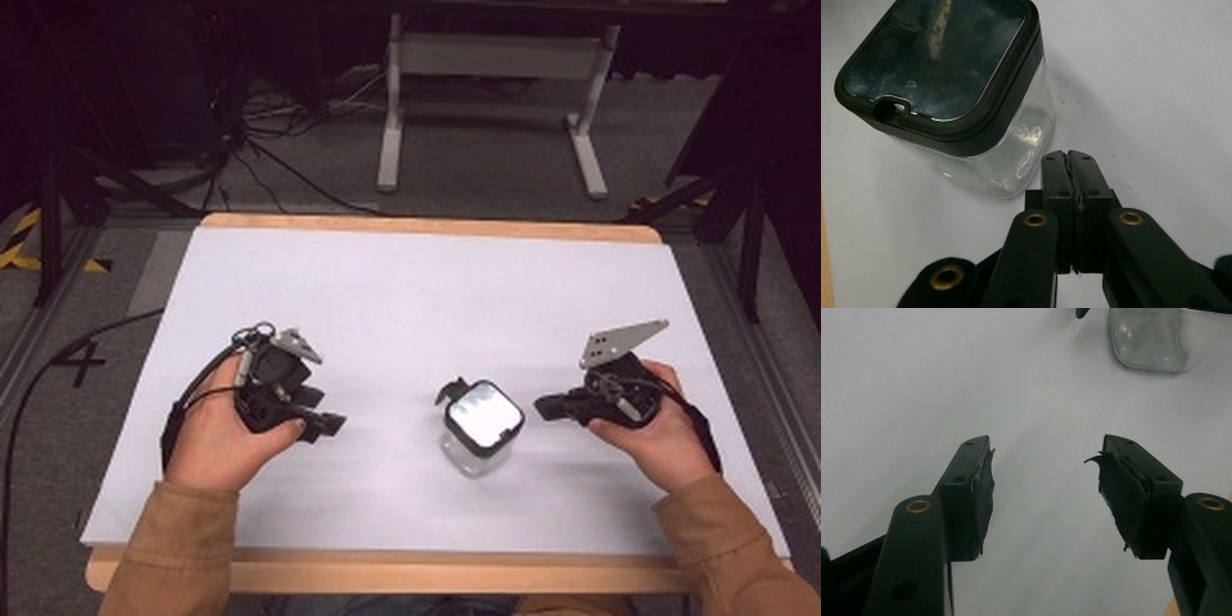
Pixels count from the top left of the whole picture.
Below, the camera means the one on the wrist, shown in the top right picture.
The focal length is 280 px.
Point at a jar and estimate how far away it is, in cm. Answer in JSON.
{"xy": [956, 96], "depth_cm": 10.8}
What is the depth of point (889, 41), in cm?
12.4
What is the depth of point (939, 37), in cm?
12.1
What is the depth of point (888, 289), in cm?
16.3
